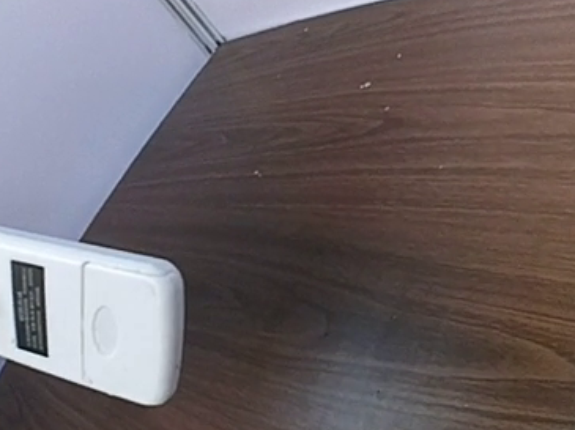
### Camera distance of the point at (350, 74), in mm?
554 millimetres

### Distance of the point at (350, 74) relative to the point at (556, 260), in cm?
32.8 centimetres

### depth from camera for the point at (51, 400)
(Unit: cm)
48.8 centimetres

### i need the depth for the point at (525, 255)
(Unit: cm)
30.7 centimetres

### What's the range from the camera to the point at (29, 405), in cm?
50.6 centimetres

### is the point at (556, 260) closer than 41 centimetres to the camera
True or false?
True

